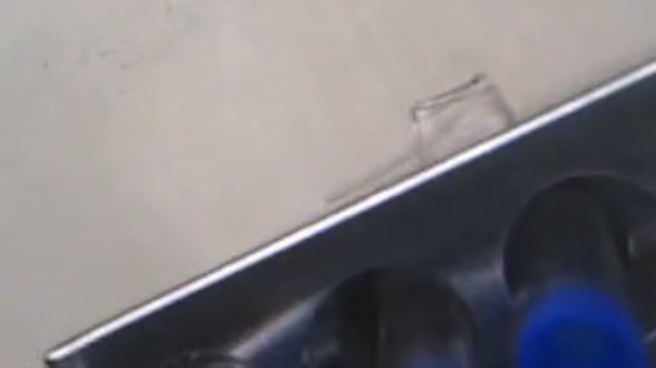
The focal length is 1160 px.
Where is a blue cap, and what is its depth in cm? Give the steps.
Pixel: (579, 345)
Opposite edges: (515, 362), (647, 362)
Apparent span = 647 - 515 = 132 px
Physical span ≈ 1.1 cm
Depth = focal length * physical span / apparent span = 1160 * 1.1 / 132 = 9.7 cm
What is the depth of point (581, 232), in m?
0.136
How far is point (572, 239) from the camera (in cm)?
13.5
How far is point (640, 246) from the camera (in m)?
0.137
